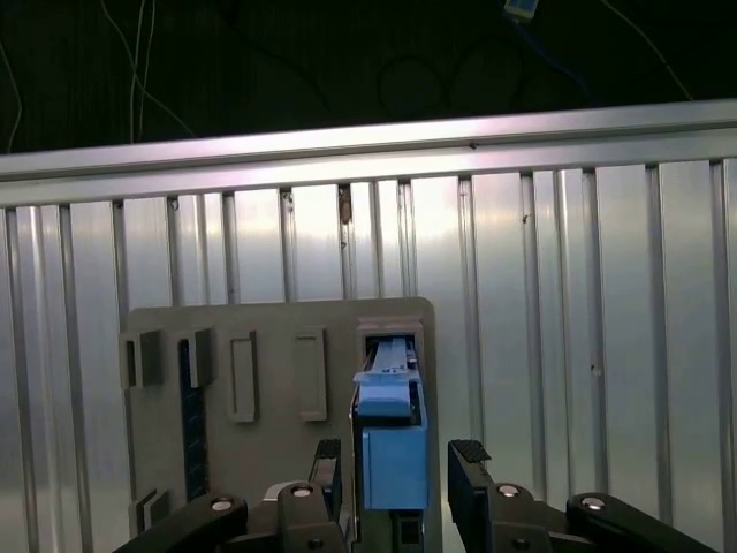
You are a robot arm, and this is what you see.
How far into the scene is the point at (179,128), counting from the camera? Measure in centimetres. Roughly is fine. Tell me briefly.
The point at (179,128) appears at a camera distance of 108 cm.
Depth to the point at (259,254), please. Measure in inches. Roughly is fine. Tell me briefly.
The depth of the point at (259,254) is 12 in.
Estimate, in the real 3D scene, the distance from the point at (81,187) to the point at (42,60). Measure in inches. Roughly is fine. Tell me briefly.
The 3D distance between the point at (81,187) and the point at (42,60) comes to 44 in.
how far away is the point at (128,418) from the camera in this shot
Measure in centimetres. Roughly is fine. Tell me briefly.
Relative to the camera, the point at (128,418) sits at a depth of 32 cm.
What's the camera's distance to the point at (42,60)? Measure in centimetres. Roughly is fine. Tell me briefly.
In this image, the depth of the point at (42,60) is roughly 112 cm.
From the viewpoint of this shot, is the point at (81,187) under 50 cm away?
yes
